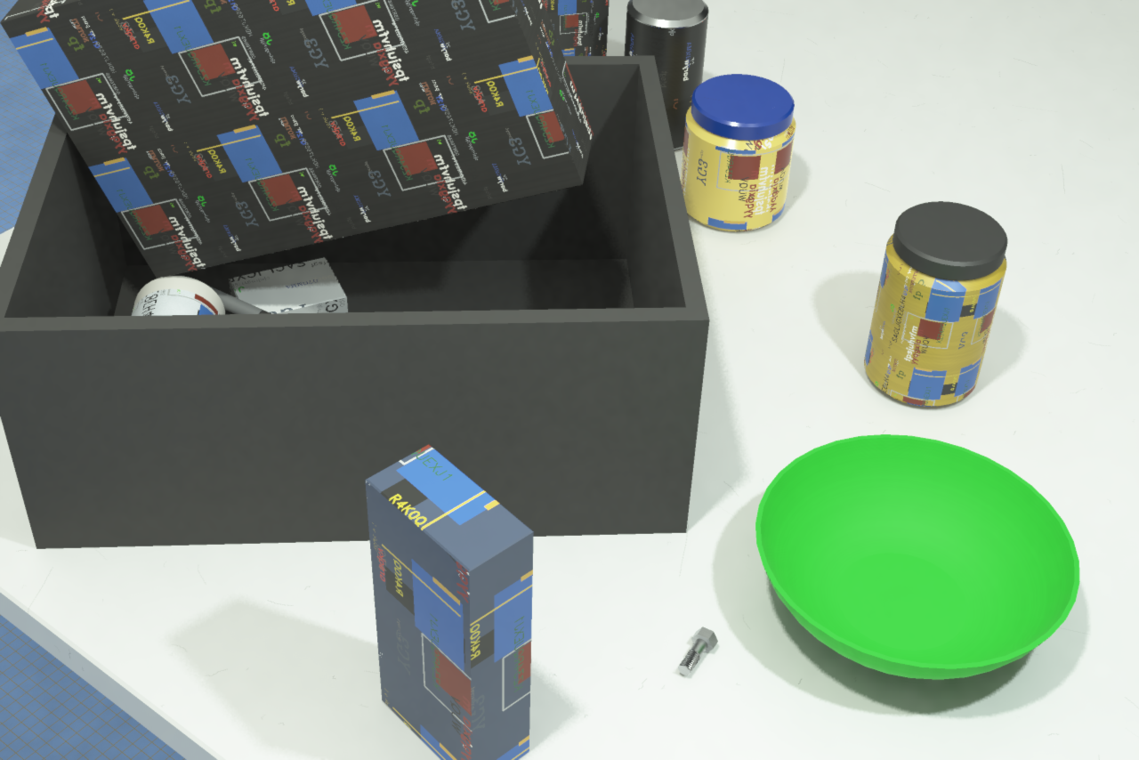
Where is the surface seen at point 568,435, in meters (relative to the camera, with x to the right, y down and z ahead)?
(-0.001, 0.033, 0.931)

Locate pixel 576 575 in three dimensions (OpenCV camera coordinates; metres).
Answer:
(0.004, 0.119, 0.961)

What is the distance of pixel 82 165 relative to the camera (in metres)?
1.050

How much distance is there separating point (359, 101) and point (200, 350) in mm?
192

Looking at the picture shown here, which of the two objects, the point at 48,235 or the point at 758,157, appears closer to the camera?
the point at 48,235

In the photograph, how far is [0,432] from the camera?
1.043m

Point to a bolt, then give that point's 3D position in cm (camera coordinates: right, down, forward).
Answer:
(699,646), at (7.5, 15.3, 90.8)

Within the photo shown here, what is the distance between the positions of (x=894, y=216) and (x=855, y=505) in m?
0.359

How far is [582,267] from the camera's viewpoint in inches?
47.14

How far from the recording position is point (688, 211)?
125.0 cm

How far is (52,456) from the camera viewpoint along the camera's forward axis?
3.007 ft

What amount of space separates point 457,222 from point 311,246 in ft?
0.365

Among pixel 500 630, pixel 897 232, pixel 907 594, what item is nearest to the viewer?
pixel 500 630

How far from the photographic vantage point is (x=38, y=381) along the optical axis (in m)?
0.880

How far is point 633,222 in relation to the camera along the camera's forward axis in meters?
1.157

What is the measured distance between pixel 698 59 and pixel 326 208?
1.325 feet

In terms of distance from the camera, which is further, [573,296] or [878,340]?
[573,296]

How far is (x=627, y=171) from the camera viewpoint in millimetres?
1156
